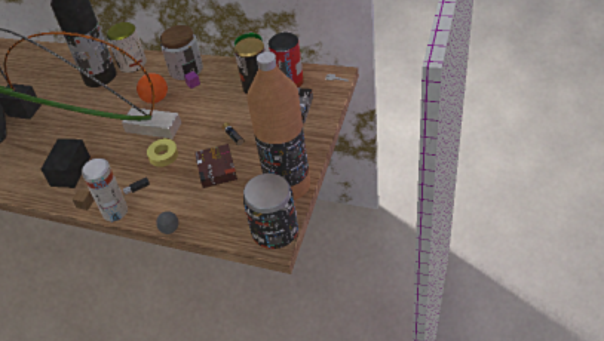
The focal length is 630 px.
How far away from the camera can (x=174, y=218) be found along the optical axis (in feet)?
3.823

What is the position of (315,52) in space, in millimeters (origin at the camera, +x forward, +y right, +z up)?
(1610, 33, 299)

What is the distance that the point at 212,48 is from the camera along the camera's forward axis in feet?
5.547

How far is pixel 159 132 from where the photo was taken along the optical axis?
135.7 centimetres

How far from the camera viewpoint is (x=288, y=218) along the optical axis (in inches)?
43.22

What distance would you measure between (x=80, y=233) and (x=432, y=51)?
5.313 feet

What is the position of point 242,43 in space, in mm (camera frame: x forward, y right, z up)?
(1369, -129, 278)

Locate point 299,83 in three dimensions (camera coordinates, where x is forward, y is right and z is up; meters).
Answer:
(1.424, -0.007, 0.195)

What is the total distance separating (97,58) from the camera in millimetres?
1462

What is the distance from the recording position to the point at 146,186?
1.271 metres

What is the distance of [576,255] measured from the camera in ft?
6.066

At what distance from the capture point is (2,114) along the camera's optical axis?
1.467 m

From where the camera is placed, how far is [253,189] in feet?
3.576
